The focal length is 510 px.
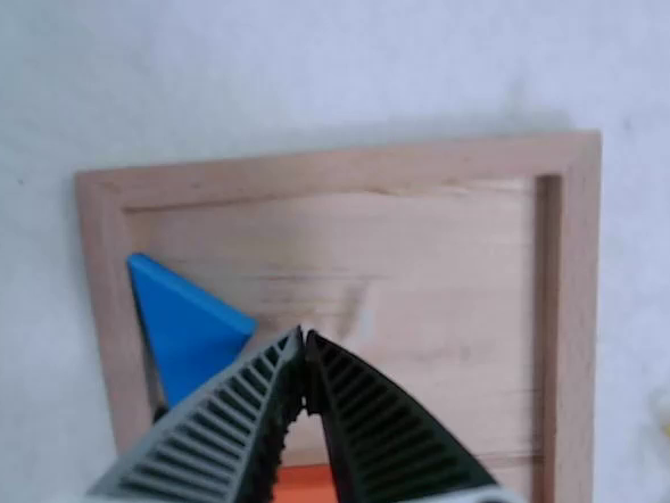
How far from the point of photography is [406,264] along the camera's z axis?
0.425ft

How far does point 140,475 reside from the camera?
8.1 centimetres

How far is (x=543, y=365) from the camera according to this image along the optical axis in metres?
0.135

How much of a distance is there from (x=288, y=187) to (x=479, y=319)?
59mm

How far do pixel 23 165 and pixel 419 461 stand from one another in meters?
0.111

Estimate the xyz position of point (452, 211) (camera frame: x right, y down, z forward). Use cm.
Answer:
(2.9, -1.0, 12.8)

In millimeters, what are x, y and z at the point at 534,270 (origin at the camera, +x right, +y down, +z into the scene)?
(50, 5, 130)

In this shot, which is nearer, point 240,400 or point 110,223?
point 240,400

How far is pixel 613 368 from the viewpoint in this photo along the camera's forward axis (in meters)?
0.136

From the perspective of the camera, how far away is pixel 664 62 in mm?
123

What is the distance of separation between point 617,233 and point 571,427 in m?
0.052

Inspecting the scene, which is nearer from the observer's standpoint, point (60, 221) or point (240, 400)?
point (240, 400)

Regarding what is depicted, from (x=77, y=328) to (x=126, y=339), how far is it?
0.013m

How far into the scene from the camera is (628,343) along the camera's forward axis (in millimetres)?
135

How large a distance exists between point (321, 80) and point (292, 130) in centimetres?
1.3

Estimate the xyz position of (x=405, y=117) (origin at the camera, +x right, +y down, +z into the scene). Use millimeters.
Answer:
(17, -32, 124)

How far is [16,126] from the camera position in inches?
4.81

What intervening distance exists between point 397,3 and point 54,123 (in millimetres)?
85

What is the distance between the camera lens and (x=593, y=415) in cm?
13.6

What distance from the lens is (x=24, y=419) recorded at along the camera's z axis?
13.5 centimetres
